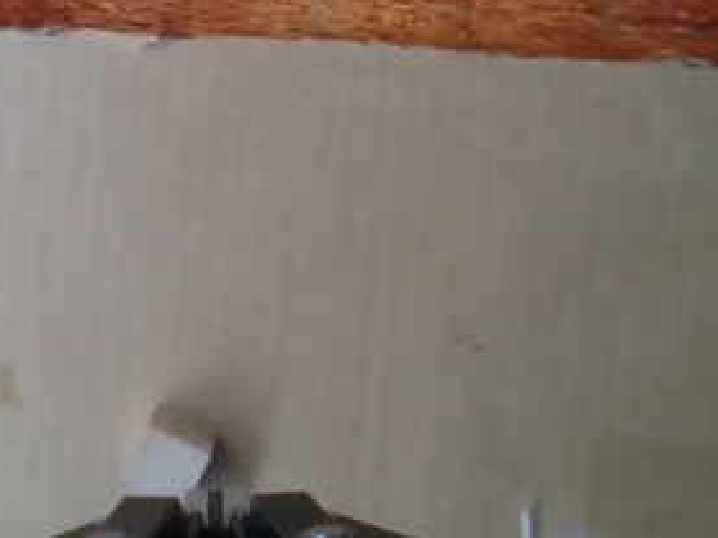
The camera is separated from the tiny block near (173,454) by 32.9 cm.
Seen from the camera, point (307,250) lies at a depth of 34.0 cm.
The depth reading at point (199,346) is 34.2 cm.
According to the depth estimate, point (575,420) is 35.3 cm from the camera.
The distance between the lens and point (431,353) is 34.6 cm.
